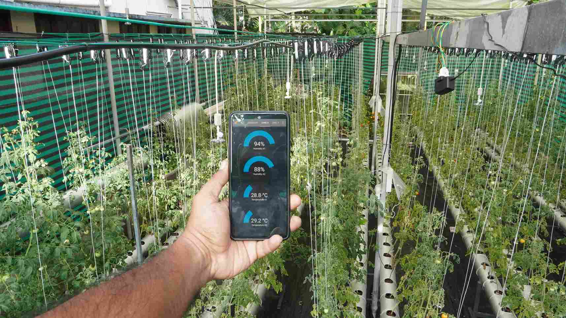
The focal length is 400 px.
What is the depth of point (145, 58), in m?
1.907
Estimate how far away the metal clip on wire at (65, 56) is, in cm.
202.5
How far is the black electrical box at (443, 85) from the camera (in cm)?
160.6
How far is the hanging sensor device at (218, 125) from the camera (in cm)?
223.6
